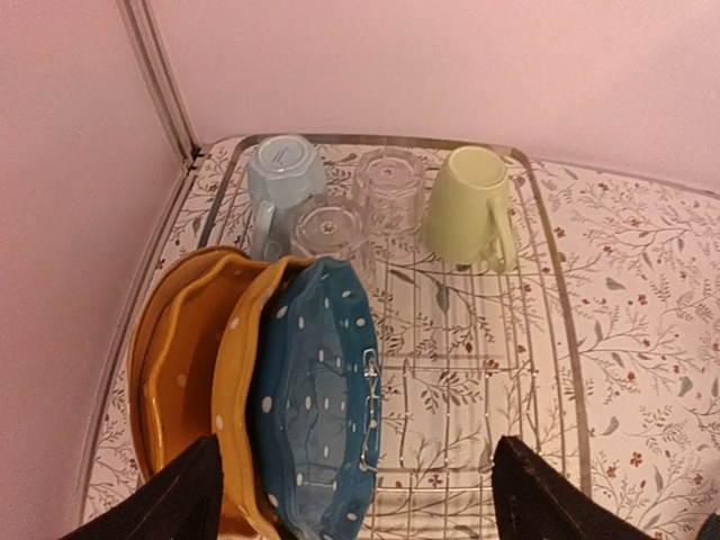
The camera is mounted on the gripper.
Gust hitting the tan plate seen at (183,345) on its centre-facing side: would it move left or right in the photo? Left.
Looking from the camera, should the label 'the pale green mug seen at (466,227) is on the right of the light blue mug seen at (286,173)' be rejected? No.
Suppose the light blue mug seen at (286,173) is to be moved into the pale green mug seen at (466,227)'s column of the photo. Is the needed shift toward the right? Yes.
